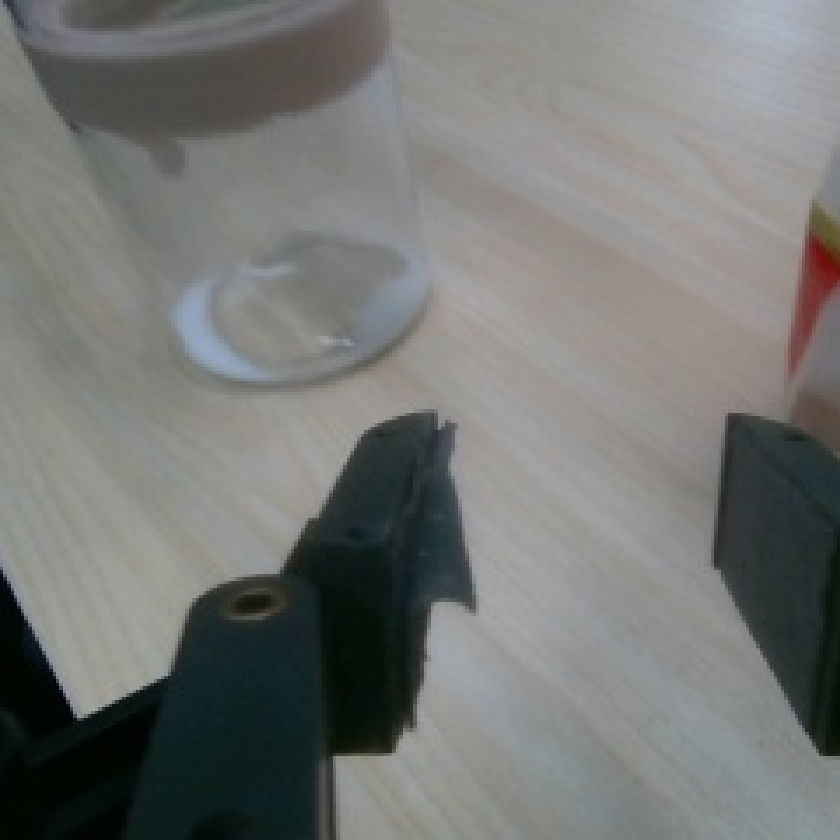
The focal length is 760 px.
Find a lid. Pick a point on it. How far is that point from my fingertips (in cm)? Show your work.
Where the fingertips would meet: at (569, 464), depth ≈ 11.2 cm
Lid: at (159, 68), depth ≈ 14.9 cm
Ahead = object depth - fingertip depth = 14.9 - 11.2 = 3.7 cm
Right of the fingertips ≈ -7.8 cm
Down from the fingertips ≈ -7.6 cm
Total distance = sqrt(ahead^2 + right^2 + down^2) = sqrt(3.7^2 + (-7.8)^2 + (-7.6)^2) = 11.5 cm
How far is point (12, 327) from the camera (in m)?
0.244
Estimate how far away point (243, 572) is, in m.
0.179
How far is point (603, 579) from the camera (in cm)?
17.4
